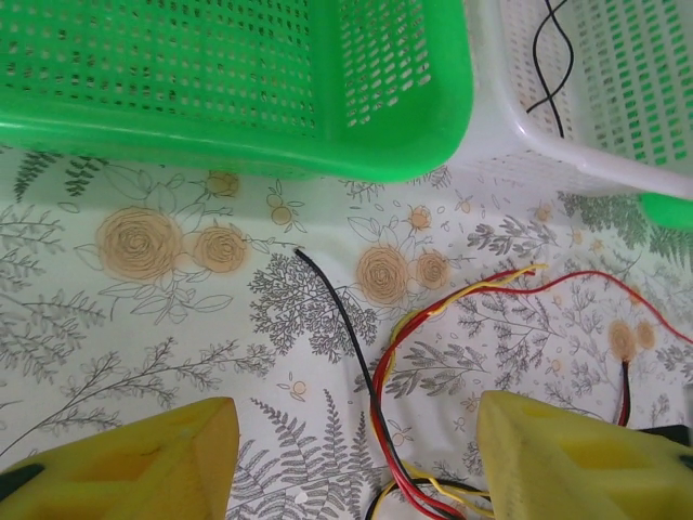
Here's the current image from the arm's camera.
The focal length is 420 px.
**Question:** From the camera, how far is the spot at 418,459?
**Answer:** Measured from the camera, the spot at 418,459 is 0.265 m away.

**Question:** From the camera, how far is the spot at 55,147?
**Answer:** Measured from the camera, the spot at 55,147 is 0.188 m away.

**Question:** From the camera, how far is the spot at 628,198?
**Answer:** Measured from the camera, the spot at 628,198 is 0.444 m away.

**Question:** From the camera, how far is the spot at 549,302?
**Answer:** Measured from the camera, the spot at 549,302 is 0.352 m away.

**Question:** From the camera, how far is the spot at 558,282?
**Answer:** Measured from the camera, the spot at 558,282 is 0.361 m away.

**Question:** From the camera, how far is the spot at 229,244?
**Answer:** Measured from the camera, the spot at 229,244 is 0.240 m away.

